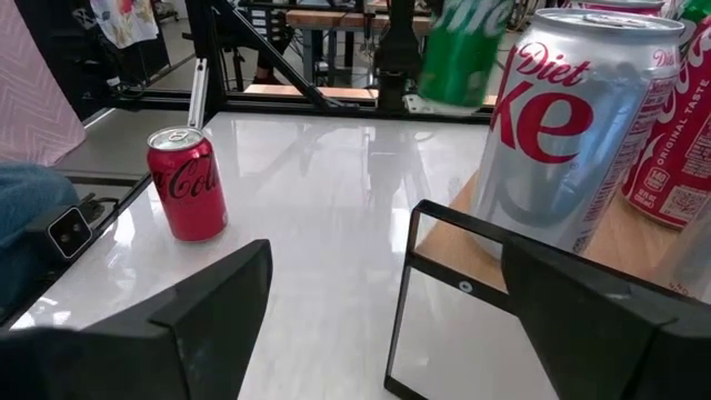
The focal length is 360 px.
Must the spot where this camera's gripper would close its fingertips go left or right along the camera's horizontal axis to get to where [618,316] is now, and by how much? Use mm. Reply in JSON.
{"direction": "right", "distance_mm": 37}

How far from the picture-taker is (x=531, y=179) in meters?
0.164

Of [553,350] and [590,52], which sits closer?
[553,350]

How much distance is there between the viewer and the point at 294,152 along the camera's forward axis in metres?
0.644

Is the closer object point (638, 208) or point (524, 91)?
point (524, 91)

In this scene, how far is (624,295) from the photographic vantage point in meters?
0.069

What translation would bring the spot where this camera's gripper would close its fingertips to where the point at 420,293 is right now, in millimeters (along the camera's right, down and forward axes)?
(31, 43, 129)

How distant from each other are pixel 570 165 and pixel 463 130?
2.010ft

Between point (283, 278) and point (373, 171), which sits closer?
point (283, 278)

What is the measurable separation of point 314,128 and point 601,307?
0.698m

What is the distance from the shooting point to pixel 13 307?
35.2cm

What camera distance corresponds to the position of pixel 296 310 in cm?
36.5

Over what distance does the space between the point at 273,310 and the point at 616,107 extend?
327 mm

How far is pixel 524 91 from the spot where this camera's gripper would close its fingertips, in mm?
100

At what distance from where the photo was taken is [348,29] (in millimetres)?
2219

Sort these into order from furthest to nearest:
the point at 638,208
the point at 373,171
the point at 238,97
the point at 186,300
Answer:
the point at 238,97, the point at 373,171, the point at 638,208, the point at 186,300

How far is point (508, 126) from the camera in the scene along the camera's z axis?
165 millimetres

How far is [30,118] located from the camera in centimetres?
246.7

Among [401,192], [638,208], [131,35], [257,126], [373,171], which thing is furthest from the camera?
[131,35]

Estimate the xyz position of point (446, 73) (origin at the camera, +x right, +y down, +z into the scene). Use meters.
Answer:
(0.080, -0.116, 0.324)

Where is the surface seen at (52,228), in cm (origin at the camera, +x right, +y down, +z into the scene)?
(-31.6, 2.8, 36.8)

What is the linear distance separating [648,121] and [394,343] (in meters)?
0.204

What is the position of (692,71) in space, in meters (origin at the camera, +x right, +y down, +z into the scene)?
(0.192, -0.074, 0.204)

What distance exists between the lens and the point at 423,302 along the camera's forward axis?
9.43 inches

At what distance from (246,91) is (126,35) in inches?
131.47

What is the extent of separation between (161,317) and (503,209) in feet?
0.524

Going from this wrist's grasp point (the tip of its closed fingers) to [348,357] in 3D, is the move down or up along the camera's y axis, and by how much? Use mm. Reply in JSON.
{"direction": "down", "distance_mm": 122}
